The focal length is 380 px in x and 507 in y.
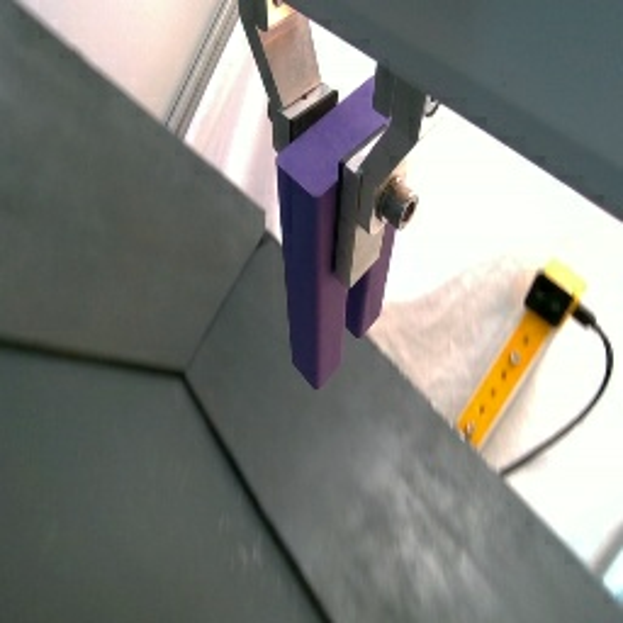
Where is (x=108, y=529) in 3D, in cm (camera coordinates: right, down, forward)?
(-12.4, 10.2, 23.9)

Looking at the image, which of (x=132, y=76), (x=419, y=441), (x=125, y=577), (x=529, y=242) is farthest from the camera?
(x=132, y=76)

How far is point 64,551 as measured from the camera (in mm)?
211

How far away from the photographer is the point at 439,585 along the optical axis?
1.047 feet

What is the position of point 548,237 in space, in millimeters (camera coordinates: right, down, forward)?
(295, -69, 455)

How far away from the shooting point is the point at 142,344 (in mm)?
384

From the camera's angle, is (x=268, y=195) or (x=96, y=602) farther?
(x=268, y=195)

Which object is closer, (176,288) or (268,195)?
(176,288)

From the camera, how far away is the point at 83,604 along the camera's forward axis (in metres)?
0.199

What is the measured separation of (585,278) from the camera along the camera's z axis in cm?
43.5

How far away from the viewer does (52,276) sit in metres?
0.313

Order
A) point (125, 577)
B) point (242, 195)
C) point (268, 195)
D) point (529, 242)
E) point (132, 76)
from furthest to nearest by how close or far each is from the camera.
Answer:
point (132, 76), point (268, 195), point (242, 195), point (529, 242), point (125, 577)

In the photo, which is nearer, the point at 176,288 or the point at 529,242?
the point at 176,288

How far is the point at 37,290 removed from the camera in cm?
30.3

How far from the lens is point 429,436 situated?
1.307 ft

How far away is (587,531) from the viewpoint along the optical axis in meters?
0.414

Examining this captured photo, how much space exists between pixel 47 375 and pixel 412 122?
0.312m

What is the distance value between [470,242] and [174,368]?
39.0cm

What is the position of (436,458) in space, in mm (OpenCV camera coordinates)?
(134, 110, 384)

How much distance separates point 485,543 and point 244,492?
0.223m

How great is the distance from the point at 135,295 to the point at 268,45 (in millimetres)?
312

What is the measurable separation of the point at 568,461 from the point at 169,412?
0.443 m

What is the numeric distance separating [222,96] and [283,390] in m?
0.611
